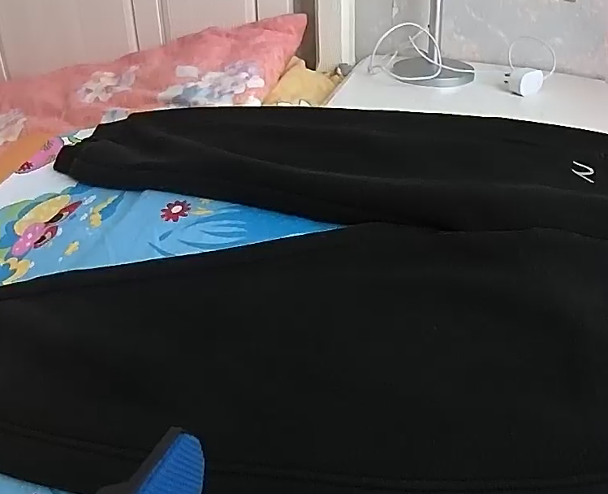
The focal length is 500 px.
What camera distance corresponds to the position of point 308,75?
0.93m

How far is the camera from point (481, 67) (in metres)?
0.89

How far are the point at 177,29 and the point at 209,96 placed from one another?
1.376ft

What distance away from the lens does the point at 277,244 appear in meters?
0.42

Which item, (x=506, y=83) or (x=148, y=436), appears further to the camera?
(x=506, y=83)

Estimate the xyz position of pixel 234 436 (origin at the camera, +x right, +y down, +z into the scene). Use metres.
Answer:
(-0.045, 0.110, 0.282)

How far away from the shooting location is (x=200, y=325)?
0.36 meters

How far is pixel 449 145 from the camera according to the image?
1.744ft

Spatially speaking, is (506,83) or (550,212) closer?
(550,212)

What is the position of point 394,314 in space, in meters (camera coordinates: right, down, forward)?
(0.062, 0.047, 0.340)

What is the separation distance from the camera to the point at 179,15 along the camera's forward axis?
3.368 feet

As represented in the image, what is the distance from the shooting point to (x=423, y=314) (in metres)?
0.34

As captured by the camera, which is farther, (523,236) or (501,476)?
(523,236)

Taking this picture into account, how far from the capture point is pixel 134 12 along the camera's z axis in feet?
3.45

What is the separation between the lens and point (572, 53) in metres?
0.85

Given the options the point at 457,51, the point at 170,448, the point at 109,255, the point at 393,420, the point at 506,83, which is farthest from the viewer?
the point at 457,51

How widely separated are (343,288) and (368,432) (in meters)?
0.12

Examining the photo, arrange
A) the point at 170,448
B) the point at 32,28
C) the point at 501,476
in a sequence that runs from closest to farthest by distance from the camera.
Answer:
the point at 170,448, the point at 501,476, the point at 32,28

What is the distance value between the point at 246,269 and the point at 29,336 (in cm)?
19.8

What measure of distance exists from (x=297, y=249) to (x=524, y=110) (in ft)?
1.72

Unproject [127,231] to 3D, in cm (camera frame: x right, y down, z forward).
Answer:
(-18.2, -1.8, 49.2)

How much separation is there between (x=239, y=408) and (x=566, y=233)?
290 millimetres
